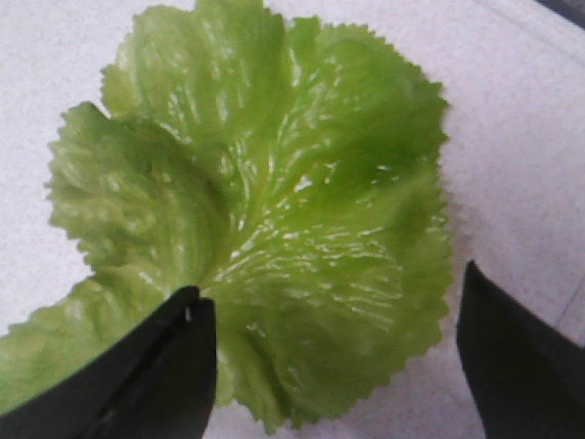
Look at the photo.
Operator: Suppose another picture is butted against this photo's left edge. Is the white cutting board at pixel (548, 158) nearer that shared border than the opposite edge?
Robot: no
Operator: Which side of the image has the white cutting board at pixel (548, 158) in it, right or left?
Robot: right
